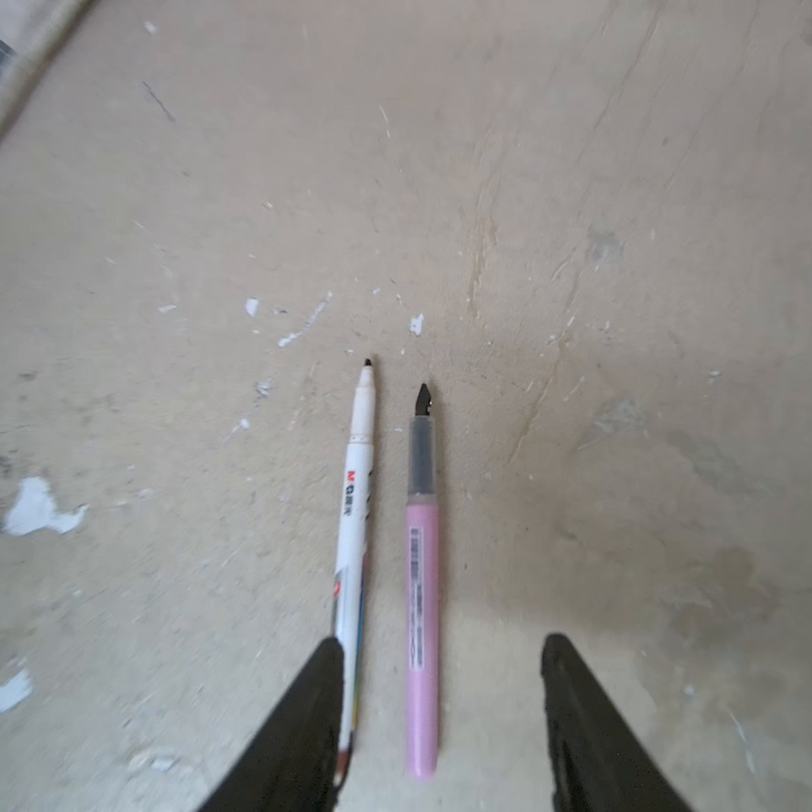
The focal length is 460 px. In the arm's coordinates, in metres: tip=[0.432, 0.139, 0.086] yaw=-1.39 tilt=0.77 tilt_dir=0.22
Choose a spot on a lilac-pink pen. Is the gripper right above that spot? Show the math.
Lilac-pink pen: pixel (421, 605)
Going straight down, the gripper lands at: (447, 621)
Gap right in the picture ~ -0.008 m
Gap up in the picture ~ 0.006 m
Picture right, in the arm's axes = (cos(yaw), sin(yaw)) = (cos(-1.39), sin(-1.39)) = (0.180, -0.984)
Picture up, in the arm's axes = (-sin(yaw), cos(yaw)) = (0.984, 0.180)
Move = gap right * picture right + gap up * picture up = -0.008 * (0.180, -0.984) + 0.006 * (0.984, 0.180) = (0.004, 0.009) m
Goal = tip + move = (0.432, 0.139) + (0.004, 0.009) = (0.436, 0.148) m
Length of the move = sqrt(0.004**2 + 0.009**2) = 0.010 m
Lined up (within 0.02 m)? 0.010 < 0.02, so yes
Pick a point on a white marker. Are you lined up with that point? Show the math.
White marker: pixel (354, 521)
Going straight down, the gripper lands at: (447, 621)
Gap right in the picture ~ -0.033 m
Gap up in the picture ~ 0.031 m
Picture right, in the arm's axes = (cos(yaw), sin(yaw)) = (cos(-1.39), sin(-1.39)) = (0.180, -0.984)
Picture up, in the arm's axes = (-sin(yaw), cos(yaw)) = (0.984, 0.180)
Move = gap right * picture right + gap up * picture up = -0.033 * (0.180, -0.984) + 0.031 * (0.984, 0.180) = (0.025, 0.038) m
Goal = tip + move = (0.432, 0.139) + (0.025, 0.038) = (0.457, 0.177) m
Length of the move = sqrt(0.025**2 + 0.038**2) = 0.045 m
Lined up (within 0.02 m)? 0.045 >= 0.02, so no
